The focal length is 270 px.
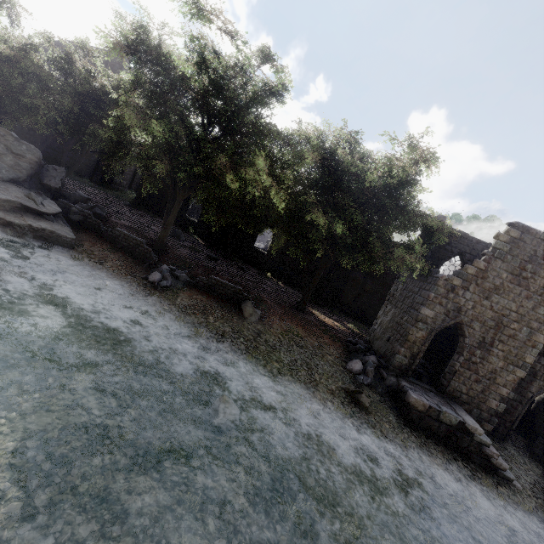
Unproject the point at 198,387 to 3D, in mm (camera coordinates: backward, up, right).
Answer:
(-8992, -3808, -2431)

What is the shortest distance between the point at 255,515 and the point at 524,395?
17.0 meters

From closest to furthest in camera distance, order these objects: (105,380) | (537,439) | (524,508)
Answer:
1. (105,380)
2. (524,508)
3. (537,439)

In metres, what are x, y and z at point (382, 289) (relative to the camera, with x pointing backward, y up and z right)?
(-28.31, -1.81, 11.55)

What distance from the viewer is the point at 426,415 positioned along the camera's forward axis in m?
12.7

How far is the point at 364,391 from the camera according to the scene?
13.3 meters

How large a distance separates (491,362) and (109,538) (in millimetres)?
17225

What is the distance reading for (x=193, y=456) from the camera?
22.9 ft

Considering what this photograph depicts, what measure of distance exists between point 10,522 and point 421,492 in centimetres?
1128

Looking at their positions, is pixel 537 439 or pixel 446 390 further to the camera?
pixel 537 439

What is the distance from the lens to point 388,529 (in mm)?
7648

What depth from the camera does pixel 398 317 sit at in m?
16.9

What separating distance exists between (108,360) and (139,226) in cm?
1271

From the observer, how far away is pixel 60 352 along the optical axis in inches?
314

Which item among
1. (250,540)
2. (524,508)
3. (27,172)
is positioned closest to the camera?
(250,540)

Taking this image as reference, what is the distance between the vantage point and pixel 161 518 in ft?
18.1

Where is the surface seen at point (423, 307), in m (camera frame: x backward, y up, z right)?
(-14.51, -1.88, 8.09)

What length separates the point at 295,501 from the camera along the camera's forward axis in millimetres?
7125

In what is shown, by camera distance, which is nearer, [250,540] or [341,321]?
[250,540]

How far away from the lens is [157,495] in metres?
5.85

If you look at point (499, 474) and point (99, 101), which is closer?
point (499, 474)

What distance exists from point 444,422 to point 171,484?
1226 cm

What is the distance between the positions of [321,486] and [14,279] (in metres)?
11.9
